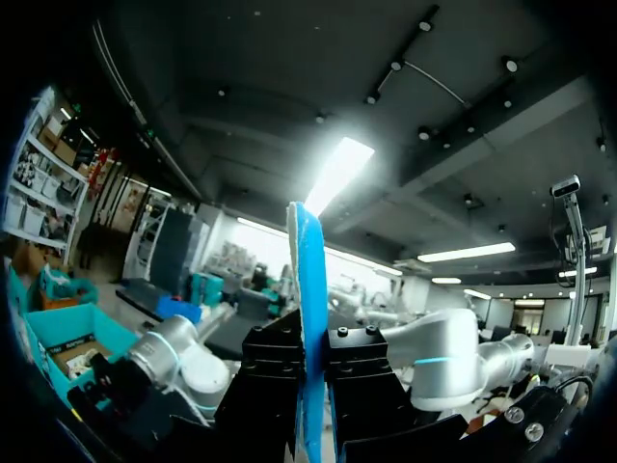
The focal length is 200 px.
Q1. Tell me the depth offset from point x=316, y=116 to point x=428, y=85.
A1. -3.2 ft

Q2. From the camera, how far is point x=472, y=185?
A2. 7.6 ft

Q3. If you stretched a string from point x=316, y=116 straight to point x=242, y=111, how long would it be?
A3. 3.8 ft

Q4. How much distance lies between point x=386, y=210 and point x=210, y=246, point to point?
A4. 15.1 ft

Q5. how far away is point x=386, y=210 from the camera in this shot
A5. 12.8 ft

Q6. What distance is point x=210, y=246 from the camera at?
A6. 17.1 ft

